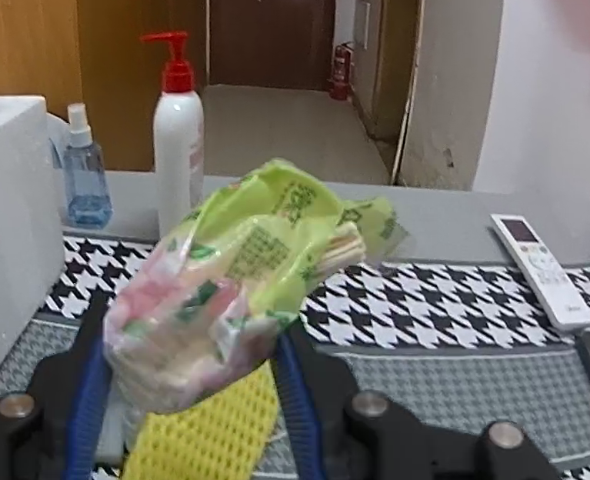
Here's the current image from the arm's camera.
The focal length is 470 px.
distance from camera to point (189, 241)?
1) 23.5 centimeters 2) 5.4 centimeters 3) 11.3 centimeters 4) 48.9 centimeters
3
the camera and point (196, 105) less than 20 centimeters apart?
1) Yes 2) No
2
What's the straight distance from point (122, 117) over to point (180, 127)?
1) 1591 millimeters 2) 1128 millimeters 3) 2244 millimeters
1
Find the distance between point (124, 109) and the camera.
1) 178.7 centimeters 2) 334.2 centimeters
1
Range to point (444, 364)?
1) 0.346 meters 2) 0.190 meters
1
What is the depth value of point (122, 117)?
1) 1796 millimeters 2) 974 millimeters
1
